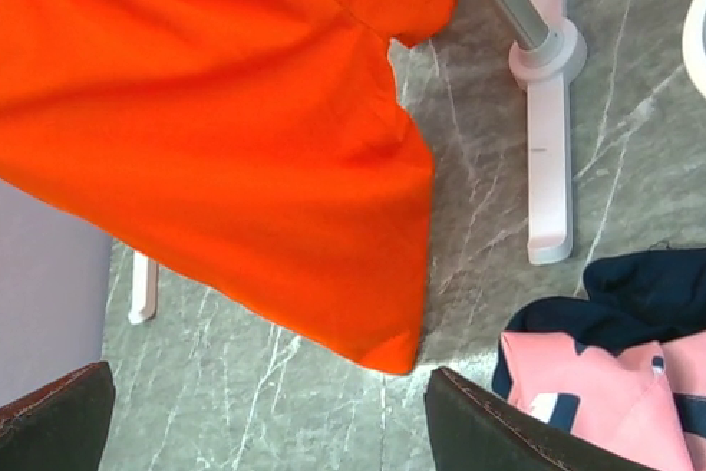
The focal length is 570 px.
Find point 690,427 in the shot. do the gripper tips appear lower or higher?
higher
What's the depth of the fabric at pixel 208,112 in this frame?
approx. 13.5 inches
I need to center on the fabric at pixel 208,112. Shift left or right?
left
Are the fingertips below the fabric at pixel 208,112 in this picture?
yes
